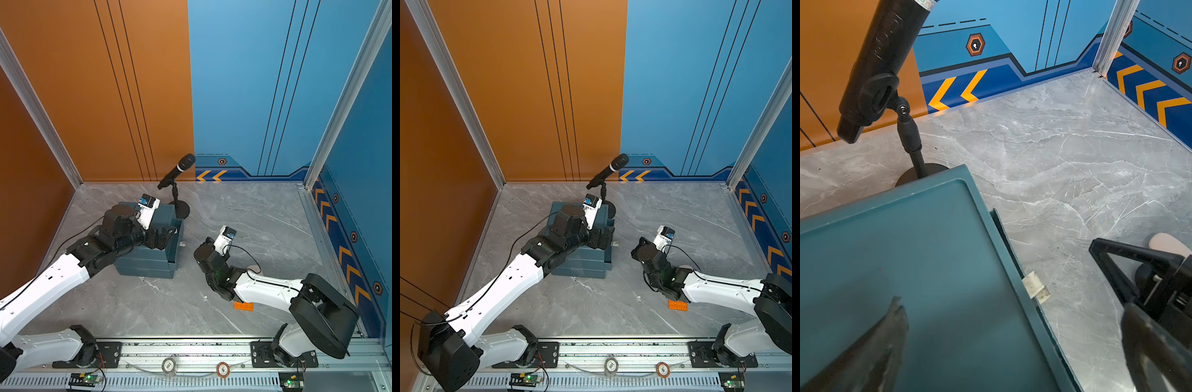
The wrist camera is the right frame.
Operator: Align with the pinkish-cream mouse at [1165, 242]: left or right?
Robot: Right
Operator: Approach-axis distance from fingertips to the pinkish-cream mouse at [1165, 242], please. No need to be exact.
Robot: 25cm
